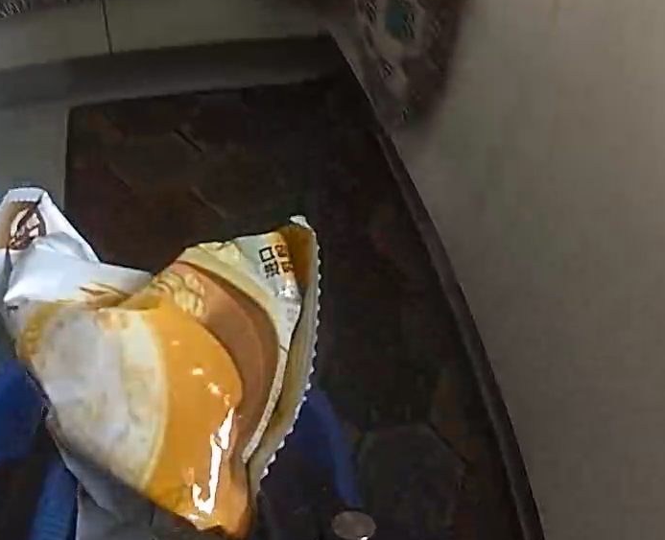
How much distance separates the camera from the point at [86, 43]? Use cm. approx. 78.1 centimeters
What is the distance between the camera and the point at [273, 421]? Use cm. approx. 10.0 centimeters
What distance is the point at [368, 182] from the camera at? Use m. approx. 0.860 meters
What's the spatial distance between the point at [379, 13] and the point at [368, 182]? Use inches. approx. 11.9 inches
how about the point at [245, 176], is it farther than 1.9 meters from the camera nope
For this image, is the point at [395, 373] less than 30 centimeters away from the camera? nope
